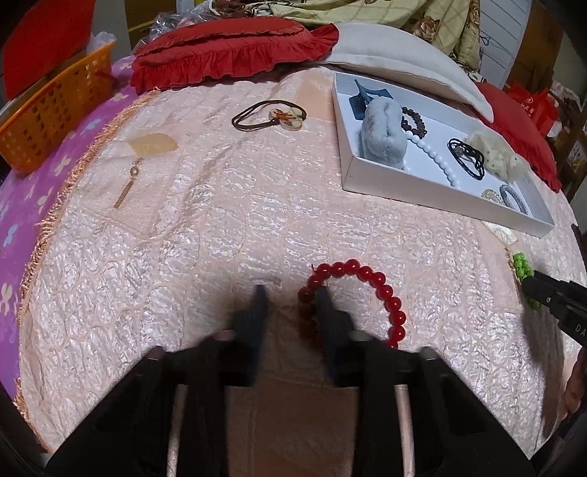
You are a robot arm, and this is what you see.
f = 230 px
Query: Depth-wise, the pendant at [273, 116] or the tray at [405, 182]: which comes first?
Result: The tray.
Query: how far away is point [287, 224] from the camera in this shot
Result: Approximately 15 centimeters.
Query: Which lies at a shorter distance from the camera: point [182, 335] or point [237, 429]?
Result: Point [237, 429].
